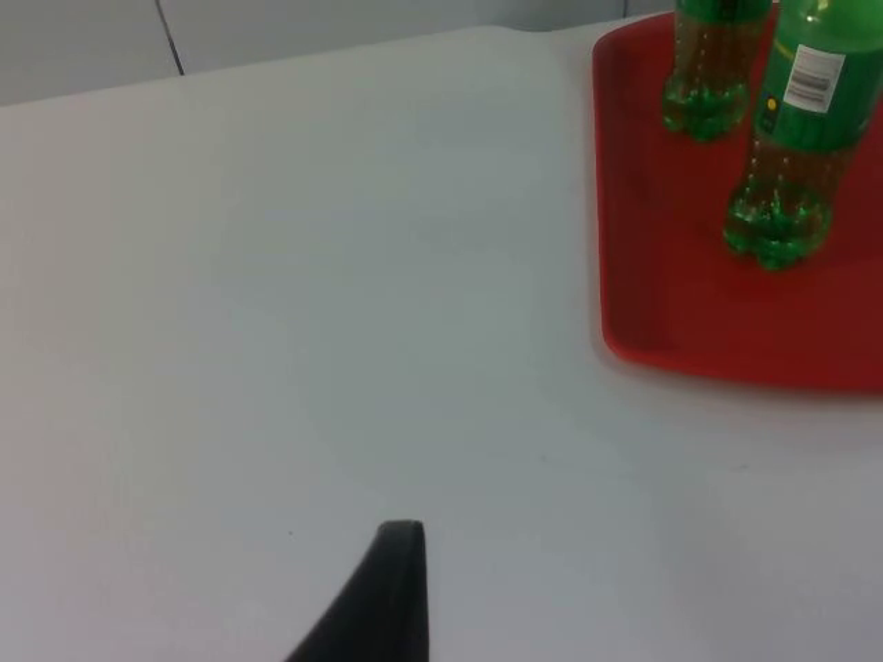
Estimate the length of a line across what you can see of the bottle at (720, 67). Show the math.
Real size ≈ 5.1 cm
Edge pixels: (675, 61), (750, 72)
Size in the image = sqrt((750 - 675)^2 + (72 - 61)^2) = 76 px
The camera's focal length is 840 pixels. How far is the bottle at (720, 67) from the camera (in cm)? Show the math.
Depth = focal length * real size / size in the image = 840 * 5.1 / 76 = 56.4 cm
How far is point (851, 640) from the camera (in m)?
0.389
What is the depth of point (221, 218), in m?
0.598
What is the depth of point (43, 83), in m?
0.696
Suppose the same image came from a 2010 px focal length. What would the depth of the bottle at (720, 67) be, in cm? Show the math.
Depth = focal length * real size / size in the image = 2010 * 5.1 / 76 = 134.9 cm
